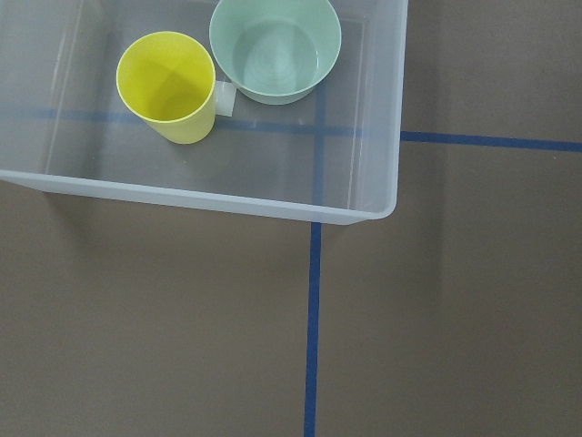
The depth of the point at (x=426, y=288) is 39.7 centimeters.
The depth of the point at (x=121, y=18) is 41.9 centimeters.
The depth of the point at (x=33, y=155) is 37.6 centimeters.
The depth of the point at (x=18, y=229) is 38.4 centimeters.
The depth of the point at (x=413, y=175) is 41.2 centimeters.
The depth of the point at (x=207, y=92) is 39.4 centimeters.
